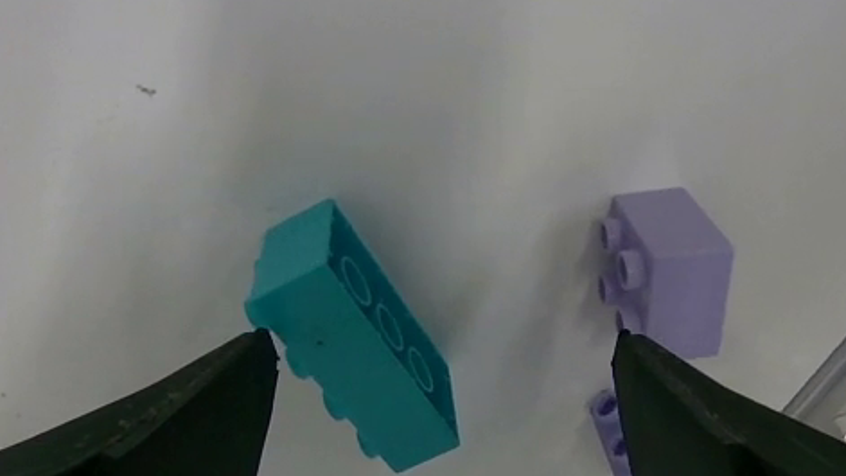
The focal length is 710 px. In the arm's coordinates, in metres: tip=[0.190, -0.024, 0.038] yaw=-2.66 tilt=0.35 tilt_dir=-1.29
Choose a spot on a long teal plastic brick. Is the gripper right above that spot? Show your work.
Long teal plastic brick: pixel (326, 297)
Spot straight below the gripper: (435, 254)
Error right in the picture ~ -0.024 m
Error up in the picture ~ 0.009 m (measured in the arm's xy plane; from this camera angle, the point appears below the landing spot)
Picture right, in the arm's axes = (cos(yaw), sin(yaw)) = (cos(-2.66), sin(-2.66)) = (-0.886, -0.463)
Picture up, in the arm's axes = (-sin(yaw), cos(yaw)) = (0.463, -0.886)
Move = error right * picture right + error up * picture up = -0.024 * (-0.886, -0.463) + 0.009 * (0.463, -0.886) = (0.025, 0.003) m
Target = tip + move = (0.190, -0.024) + (0.025, 0.003) = (0.215, -0.021) m
Distance to move = sqrt(0.025**2 + 0.003**2) = 0.025 m
Lined up (within 0.02 m)? 0.025 >= 0.02, so no
